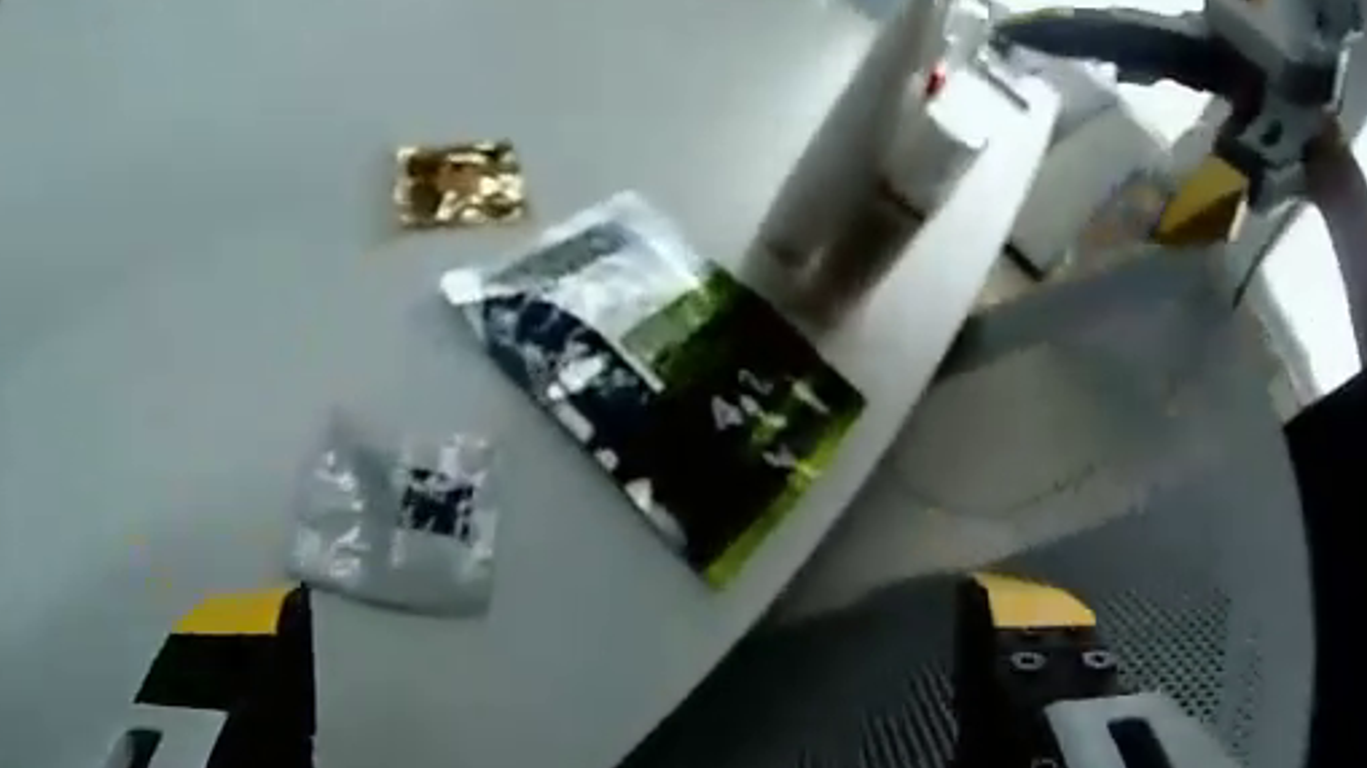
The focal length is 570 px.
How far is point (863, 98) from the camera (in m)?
0.177
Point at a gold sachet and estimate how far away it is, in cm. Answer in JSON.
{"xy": [457, 183], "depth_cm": 26.1}
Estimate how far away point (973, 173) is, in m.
0.466
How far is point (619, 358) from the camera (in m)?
0.222
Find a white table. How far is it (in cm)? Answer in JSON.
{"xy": [159, 224], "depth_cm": 20.4}
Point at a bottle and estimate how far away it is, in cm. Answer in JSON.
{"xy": [925, 165], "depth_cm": 19.1}
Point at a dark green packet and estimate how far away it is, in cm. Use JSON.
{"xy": [653, 379], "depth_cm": 22.0}
